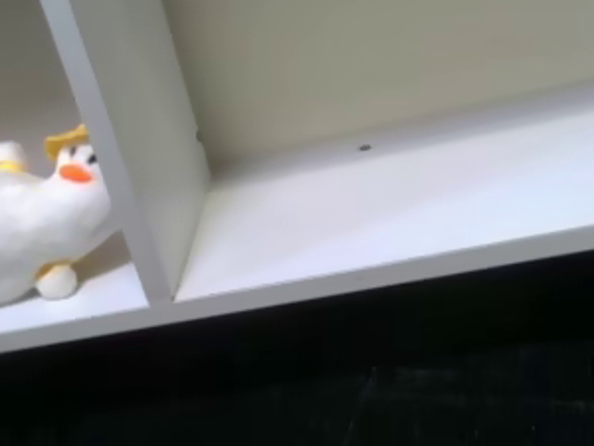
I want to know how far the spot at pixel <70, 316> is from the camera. about 31.9 cm
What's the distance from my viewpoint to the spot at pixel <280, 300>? about 31.3 cm
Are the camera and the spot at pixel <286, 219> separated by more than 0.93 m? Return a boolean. false
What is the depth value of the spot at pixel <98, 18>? about 29.4 cm
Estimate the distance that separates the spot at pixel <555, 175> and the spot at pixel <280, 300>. about 15.9 cm
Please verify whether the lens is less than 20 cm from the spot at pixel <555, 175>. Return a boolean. false
